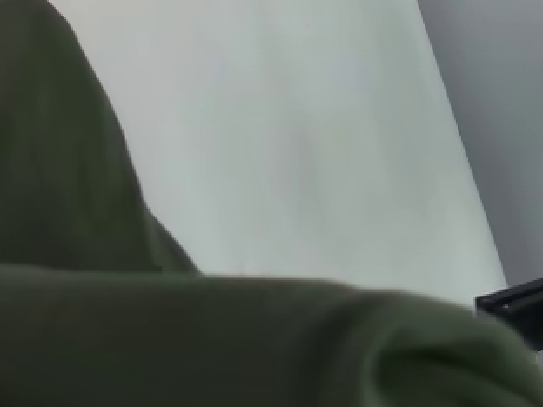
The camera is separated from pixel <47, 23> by 37.1 centimetres.
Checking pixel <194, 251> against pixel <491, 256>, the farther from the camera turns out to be pixel <491, 256>.
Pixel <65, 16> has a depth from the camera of 39.2 centimetres.
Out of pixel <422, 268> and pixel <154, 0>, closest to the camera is pixel <154, 0>.
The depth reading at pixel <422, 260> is 62.2 centimetres.
